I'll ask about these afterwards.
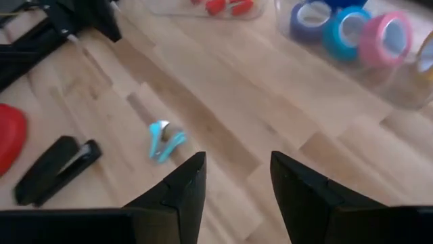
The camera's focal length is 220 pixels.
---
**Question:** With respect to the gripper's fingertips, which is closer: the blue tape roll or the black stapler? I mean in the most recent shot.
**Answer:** The blue tape roll.

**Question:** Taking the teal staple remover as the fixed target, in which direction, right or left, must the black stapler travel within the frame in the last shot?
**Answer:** Right.

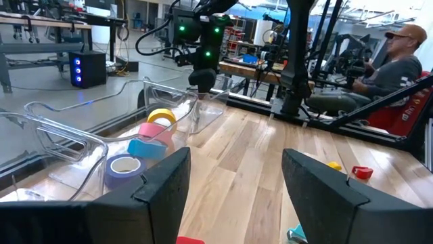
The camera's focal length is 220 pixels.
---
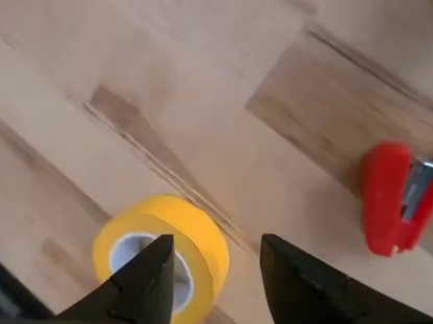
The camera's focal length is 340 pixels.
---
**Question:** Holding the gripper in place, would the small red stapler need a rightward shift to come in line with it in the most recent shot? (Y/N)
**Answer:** N.

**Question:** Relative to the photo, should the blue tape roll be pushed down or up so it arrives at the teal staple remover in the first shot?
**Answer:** Down.

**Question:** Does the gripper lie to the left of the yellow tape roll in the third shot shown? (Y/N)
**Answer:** N.

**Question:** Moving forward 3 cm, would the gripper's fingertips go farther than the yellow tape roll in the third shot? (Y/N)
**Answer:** N.

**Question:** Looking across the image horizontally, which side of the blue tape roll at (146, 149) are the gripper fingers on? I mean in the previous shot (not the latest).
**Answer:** Right.

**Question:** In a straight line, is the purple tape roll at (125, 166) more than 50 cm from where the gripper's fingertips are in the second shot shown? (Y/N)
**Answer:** N.

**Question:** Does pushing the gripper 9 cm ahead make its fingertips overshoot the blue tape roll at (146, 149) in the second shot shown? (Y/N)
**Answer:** N.

